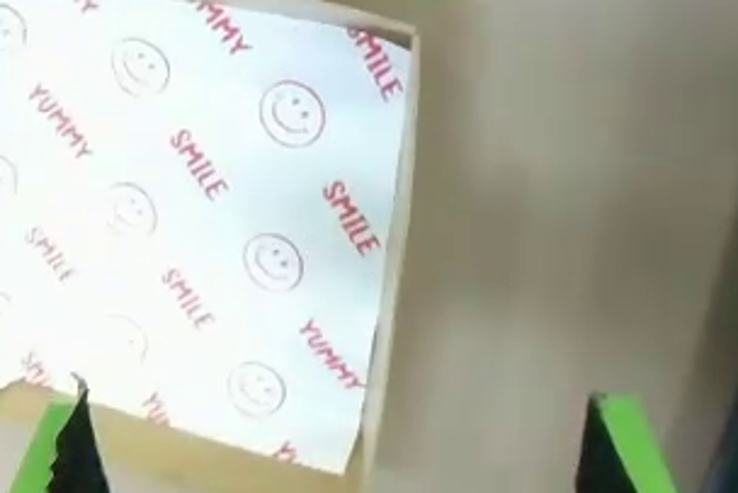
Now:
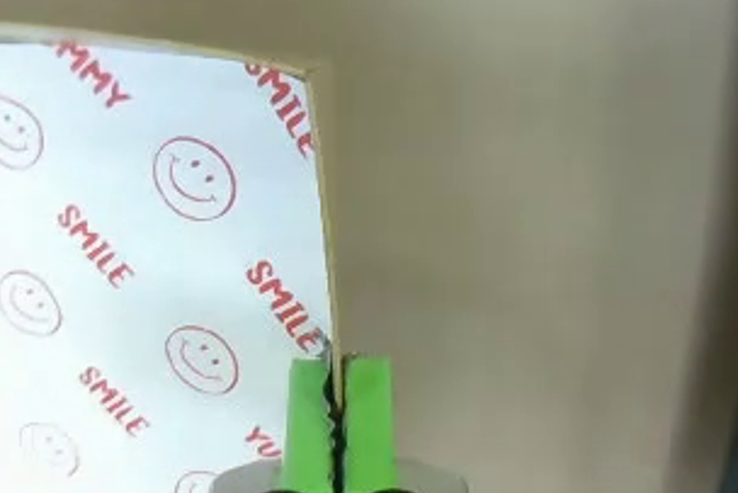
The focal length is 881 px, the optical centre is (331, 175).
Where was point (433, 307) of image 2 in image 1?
[414, 287]
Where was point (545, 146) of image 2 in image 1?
[545, 143]
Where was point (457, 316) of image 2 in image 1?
[438, 302]
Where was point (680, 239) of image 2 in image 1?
[681, 269]
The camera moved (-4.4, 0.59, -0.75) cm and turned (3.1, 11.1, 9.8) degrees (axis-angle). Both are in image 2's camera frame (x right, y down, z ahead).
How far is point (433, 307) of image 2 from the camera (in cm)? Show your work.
Match in image 1: (414, 287)
Lens distortion: small
With the camera's turn undone = (414, 287) rotated by (-3.1, -11.1, -9.8) degrees = (266, 334)
Shift in x = 266 - 433 = -167 px
Pixels from centre = 266 - 331 = -65 px
Depth = (focal length * move right - pixels from centre * move ahead) / shift = (881 * (-4.4) - (-65) * (-0.75)) / (-167) = (-3876.4 - 48.75) / (-167) = -3925.15 / (-167) = 23.5 cm
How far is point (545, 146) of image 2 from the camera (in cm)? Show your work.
Match in image 1: (545, 143)
Lens distortion: small
With the camera's turn undone = (545, 143) rotated by (-3.1, -11.1, -9.8) degrees = (367, 170)
Shift in x = 367 - 545 = -178 px
Pixels from centre = 367 - 331 = 36 px
Depth = (focal length * move right - pixels from centre * move ahead) / shift = (881 * (-4.4) - 36 * (-0.75)) / (-178) = (-3876.4 - (-27)) / (-178) = -3849.4 / (-178) = 21.6 cm
